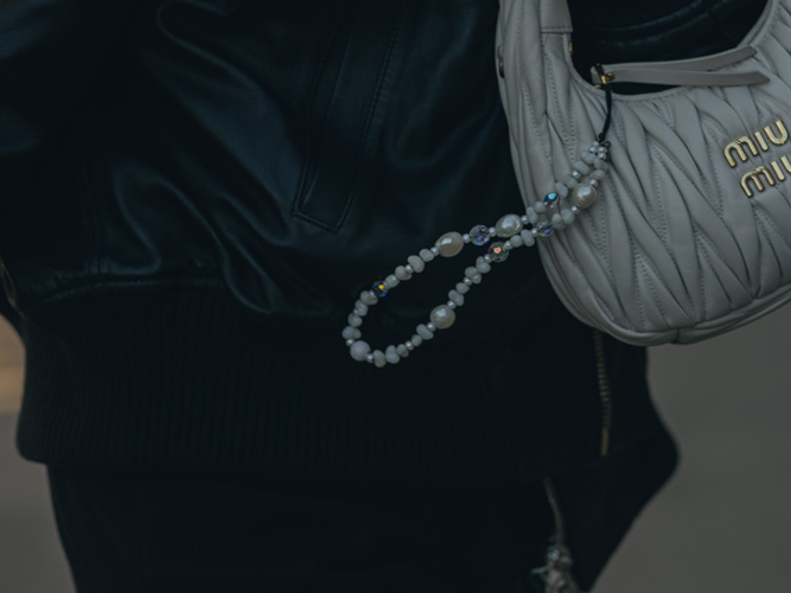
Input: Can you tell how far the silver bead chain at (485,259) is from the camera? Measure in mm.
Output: It's roughly 1120 millimeters from the lens.
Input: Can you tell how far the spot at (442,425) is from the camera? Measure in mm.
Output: It's roughly 1172 millimeters from the lens.
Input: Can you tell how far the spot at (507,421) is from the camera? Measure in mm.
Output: It's roughly 1179 millimeters from the lens.
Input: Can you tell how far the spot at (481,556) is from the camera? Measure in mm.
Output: It's roughly 1242 millimeters from the lens.
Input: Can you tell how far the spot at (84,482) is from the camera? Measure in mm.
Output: It's roughly 1172 millimeters from the lens.
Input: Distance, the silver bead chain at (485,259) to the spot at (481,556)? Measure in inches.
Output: I get 8.0 inches.
